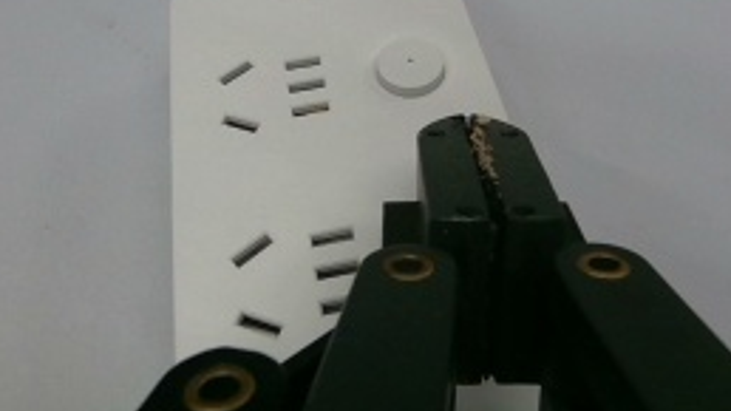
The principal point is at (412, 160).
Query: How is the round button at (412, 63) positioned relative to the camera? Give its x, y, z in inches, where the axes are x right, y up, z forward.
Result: (0.0, 0.8, 5.2)
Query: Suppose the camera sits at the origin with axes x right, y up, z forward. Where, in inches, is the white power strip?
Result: (-0.7, 0.9, 5.3)
